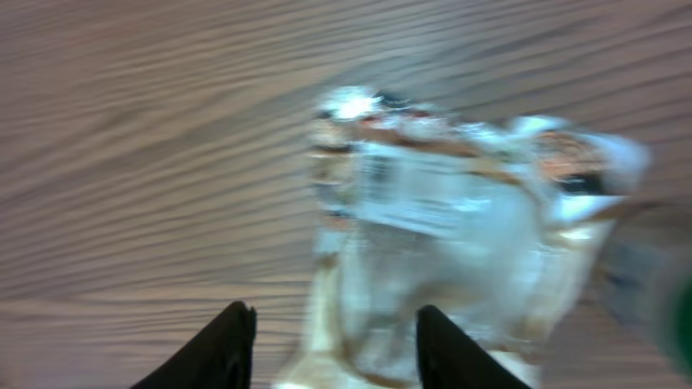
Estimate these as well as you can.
Query: Let me know the depth of point (364, 47). In mm, please.
Result: 193
Query: At what distance from the camera does point (111, 178) appear (mm)?
Result: 229
Query: Let me know the depth of point (227, 229). In mm, please.
Result: 223
Query: How far back from the lens is point (639, 360) (mm)?
Result: 199
Query: Which is the far one, point (463, 98) or point (121, 369)?
Result: point (121, 369)
Query: In this picture, how far from the camera is point (579, 295) (mm)?
Result: 198
